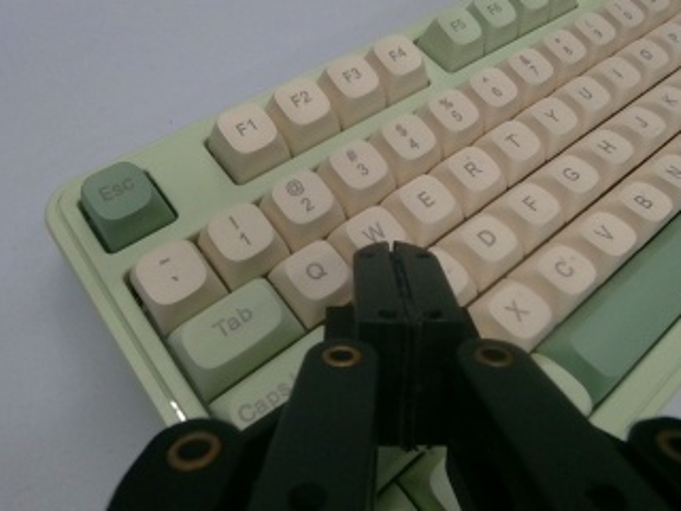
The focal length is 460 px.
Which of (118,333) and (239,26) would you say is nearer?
(118,333)

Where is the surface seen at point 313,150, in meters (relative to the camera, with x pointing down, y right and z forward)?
(-0.031, -0.008, 0.138)

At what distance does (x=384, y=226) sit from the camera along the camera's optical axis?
0.123 metres

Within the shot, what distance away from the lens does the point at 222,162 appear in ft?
0.440

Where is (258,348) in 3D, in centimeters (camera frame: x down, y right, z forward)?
(2.1, -1.9, 10.5)

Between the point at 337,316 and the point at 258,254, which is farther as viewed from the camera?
the point at 258,254

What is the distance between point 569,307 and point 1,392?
0.153m

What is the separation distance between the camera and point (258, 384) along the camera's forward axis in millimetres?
101

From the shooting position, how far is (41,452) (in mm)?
119

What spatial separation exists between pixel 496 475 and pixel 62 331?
0.421 feet

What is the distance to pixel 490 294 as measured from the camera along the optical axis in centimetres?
11.7

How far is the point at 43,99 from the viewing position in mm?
187

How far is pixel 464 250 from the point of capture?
0.121 m

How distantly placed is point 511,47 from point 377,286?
0.129 metres

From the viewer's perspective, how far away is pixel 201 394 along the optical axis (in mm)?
104

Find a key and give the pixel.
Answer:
(458, 277)

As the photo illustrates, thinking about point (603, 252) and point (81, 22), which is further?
point (81, 22)

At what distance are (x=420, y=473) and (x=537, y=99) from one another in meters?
0.128
